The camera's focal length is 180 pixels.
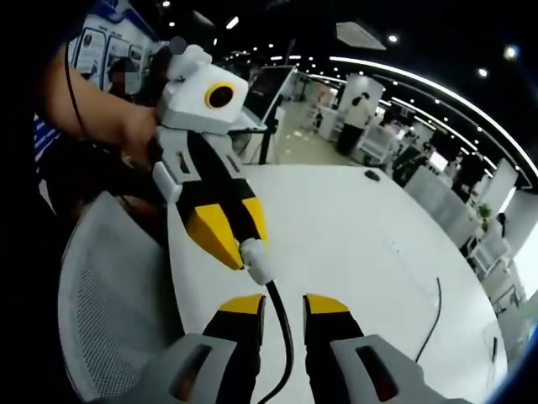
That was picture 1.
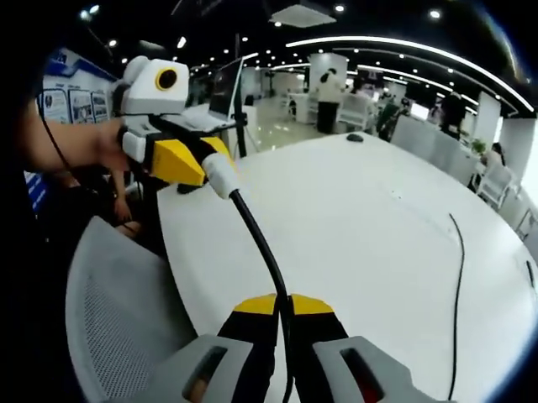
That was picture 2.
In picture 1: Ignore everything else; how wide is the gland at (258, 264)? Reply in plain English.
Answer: Maybe 0.7 inches.
